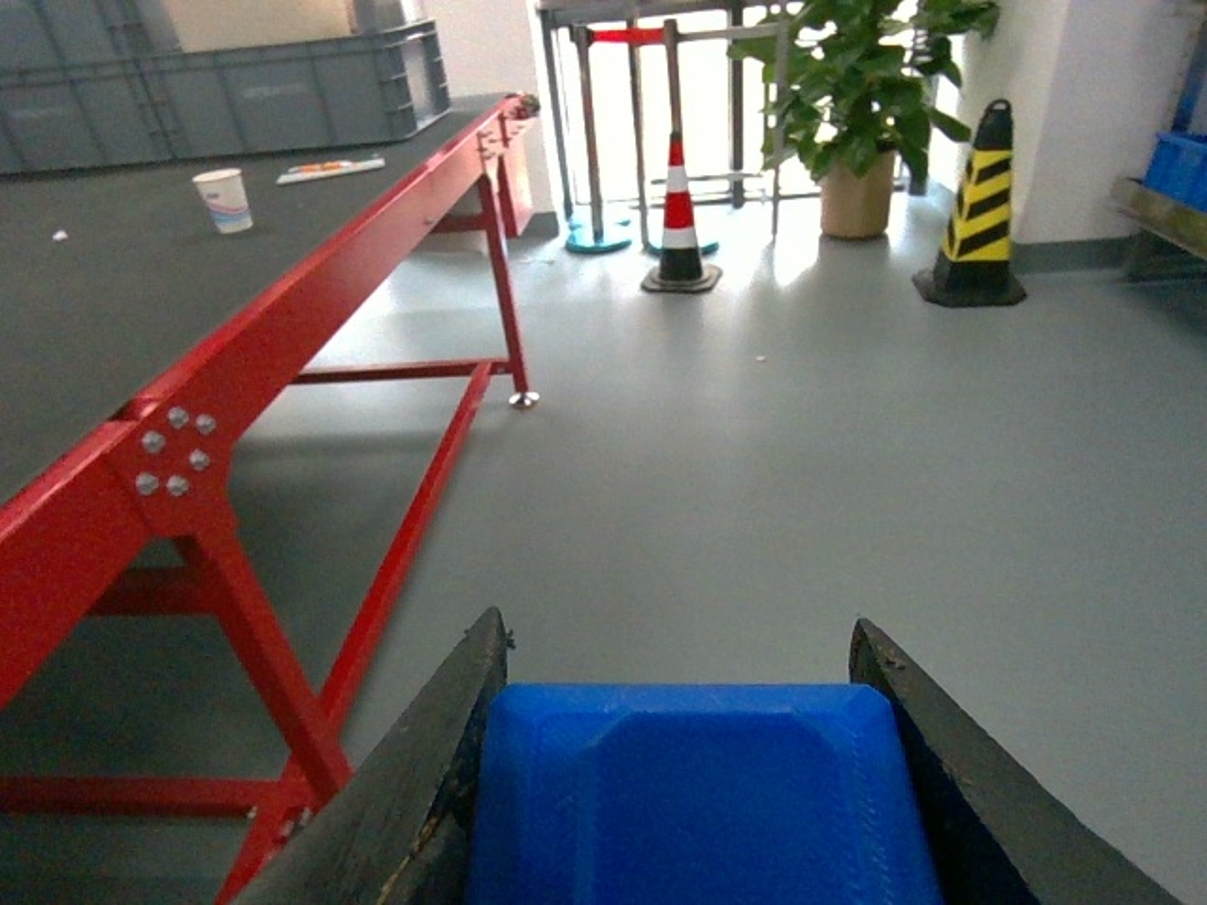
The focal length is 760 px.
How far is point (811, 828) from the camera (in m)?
0.072
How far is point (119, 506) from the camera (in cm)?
63.4
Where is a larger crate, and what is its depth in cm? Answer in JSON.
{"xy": [85, 98], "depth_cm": 173.5}
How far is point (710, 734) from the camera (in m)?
0.073
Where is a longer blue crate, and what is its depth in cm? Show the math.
Location: (627, 792)
Opposite edges: (479, 794), (911, 794)
Size in the image = 911 − 479 = 432 px
Physical size ≈ 3.9 cm
Distance = focal length × physical size / size in the image = 760 × 3.9 / 432 = 6.9 cm
